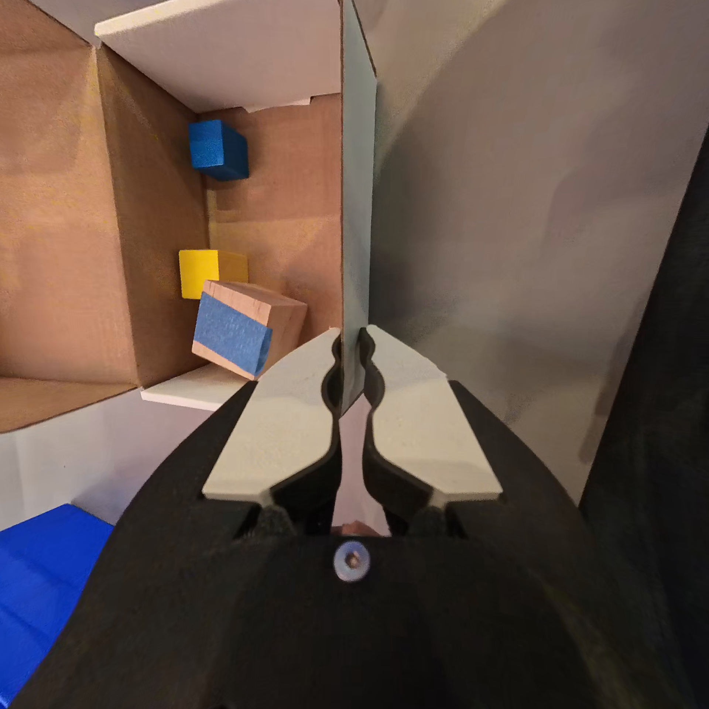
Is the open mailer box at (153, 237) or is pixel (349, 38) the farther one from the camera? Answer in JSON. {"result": "open mailer box at (153, 237)"}
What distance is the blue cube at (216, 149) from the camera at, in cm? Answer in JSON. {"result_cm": 14.9}
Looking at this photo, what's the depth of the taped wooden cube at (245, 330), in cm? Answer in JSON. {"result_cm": 13.8}
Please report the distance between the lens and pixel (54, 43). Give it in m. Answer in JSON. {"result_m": 0.119}
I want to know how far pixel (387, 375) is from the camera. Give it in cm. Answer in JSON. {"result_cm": 9.5}
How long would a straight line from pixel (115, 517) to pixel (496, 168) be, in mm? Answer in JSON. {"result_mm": 385}
